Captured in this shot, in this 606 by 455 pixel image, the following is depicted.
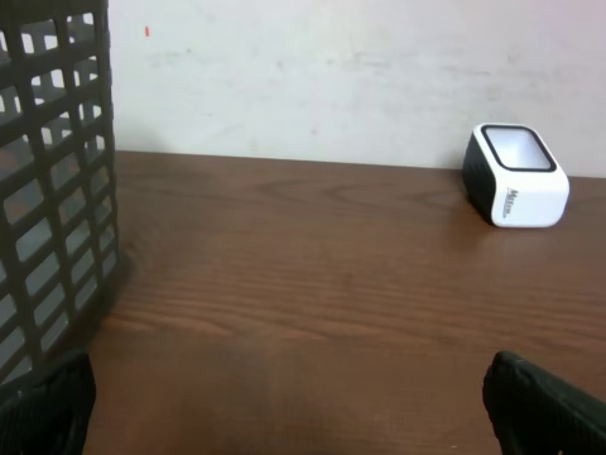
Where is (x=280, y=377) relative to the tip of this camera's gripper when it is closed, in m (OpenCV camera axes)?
(-0.011, 0.071, 0.191)

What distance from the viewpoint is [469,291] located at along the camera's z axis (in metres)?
0.379

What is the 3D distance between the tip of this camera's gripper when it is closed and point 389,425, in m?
0.199

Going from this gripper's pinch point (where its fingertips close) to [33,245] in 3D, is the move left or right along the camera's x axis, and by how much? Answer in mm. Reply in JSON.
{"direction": "left", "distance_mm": 140}

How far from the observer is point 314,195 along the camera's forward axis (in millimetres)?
511

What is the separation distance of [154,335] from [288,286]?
0.393ft

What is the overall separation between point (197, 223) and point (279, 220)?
9.0 centimetres

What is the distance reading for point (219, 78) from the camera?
518 millimetres

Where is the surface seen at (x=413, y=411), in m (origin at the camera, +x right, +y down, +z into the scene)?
(0.073, 0.121, 0.272)

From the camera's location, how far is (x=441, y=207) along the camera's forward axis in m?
0.506

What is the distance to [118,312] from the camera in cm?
32.5

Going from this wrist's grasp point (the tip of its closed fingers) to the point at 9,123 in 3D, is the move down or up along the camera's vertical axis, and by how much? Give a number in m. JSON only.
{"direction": "up", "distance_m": 0.079}

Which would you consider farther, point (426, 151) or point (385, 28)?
point (426, 151)

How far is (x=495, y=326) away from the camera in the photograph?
34.2 centimetres

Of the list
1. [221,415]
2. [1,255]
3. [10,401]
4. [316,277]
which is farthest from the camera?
[316,277]

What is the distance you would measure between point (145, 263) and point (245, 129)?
252 millimetres

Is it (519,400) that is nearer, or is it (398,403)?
(519,400)

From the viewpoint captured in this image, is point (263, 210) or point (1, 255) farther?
point (263, 210)

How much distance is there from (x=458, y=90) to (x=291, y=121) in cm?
22.3

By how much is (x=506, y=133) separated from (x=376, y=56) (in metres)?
0.183

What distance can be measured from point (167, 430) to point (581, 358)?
0.307m

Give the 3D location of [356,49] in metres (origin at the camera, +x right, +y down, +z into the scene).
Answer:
(0.066, -0.219, 0.508)

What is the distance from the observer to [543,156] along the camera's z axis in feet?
1.560

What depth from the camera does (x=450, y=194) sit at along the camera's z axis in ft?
1.760

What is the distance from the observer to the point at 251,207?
0.478m

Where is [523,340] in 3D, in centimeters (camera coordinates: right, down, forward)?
(17.5, 9.0, 33.1)

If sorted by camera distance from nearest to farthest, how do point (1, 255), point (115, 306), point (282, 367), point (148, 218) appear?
1. point (1, 255)
2. point (282, 367)
3. point (115, 306)
4. point (148, 218)
